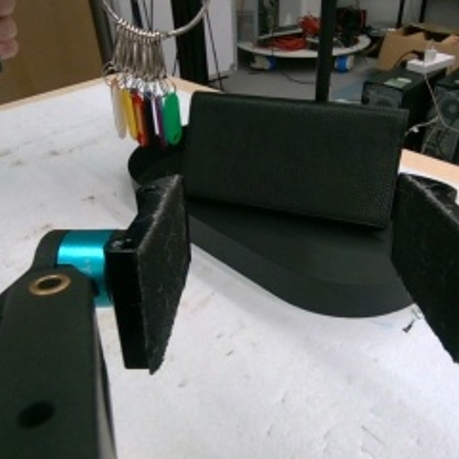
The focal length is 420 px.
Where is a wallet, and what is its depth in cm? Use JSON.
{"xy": [299, 157], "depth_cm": 34.4}
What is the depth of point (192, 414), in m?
0.217
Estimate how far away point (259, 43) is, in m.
2.834
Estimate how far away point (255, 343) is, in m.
0.253
